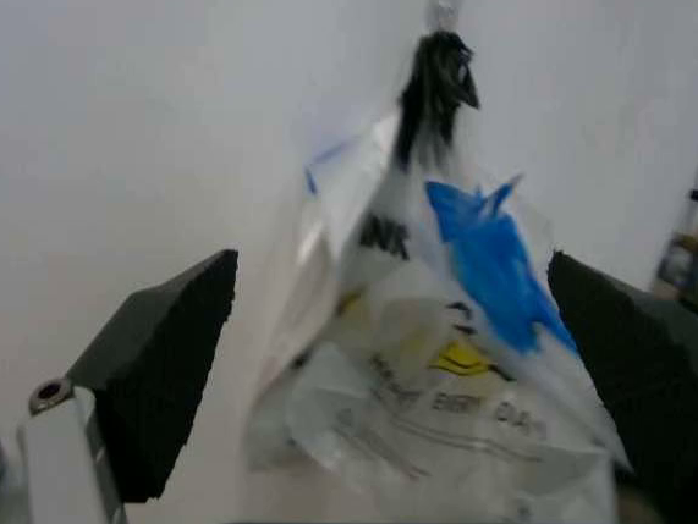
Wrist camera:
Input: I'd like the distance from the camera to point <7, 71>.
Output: 0.347 metres
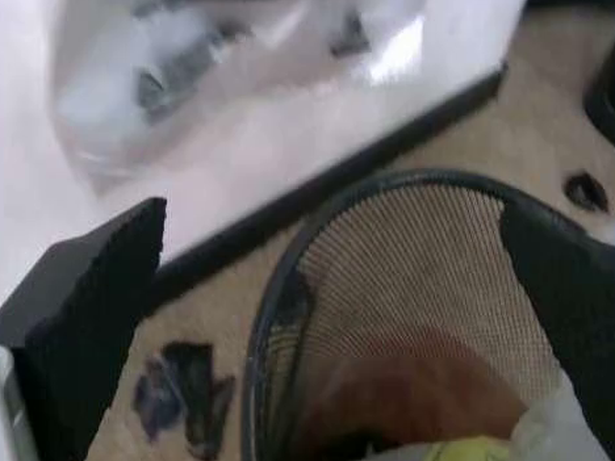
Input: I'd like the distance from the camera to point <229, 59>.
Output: 0.346 metres
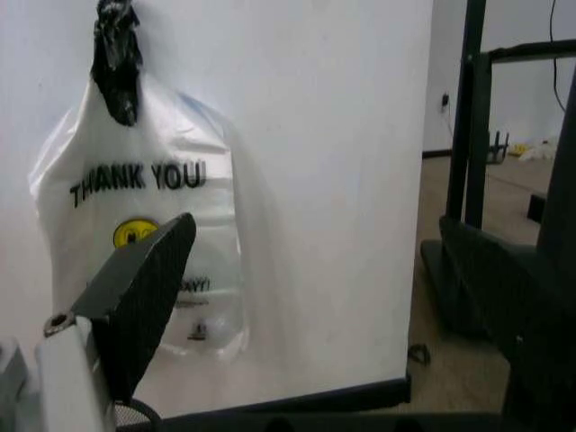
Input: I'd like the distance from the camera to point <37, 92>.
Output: 0.444 metres
